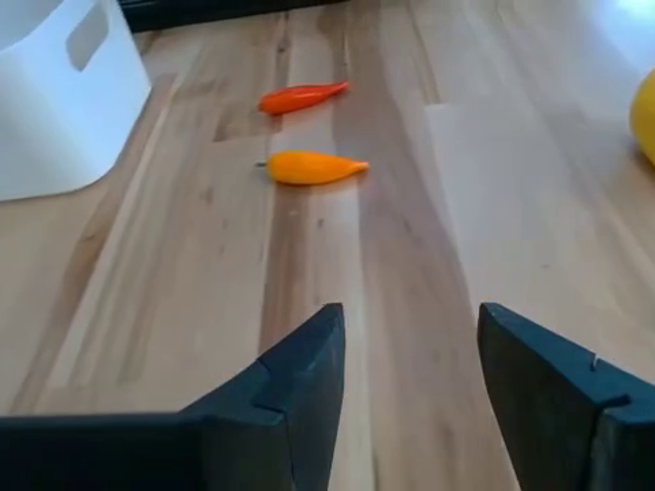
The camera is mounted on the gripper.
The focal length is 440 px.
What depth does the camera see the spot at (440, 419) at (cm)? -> 15.0 centimeters, roughly.
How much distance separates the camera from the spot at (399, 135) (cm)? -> Around 25.3 centimeters.
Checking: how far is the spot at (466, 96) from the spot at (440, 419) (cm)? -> 19.9 centimeters
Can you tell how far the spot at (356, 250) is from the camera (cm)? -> The camera is 20.5 centimeters from the spot at (356, 250).
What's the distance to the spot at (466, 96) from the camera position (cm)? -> Around 26.7 centimeters.
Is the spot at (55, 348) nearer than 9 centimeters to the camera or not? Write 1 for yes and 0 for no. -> 0
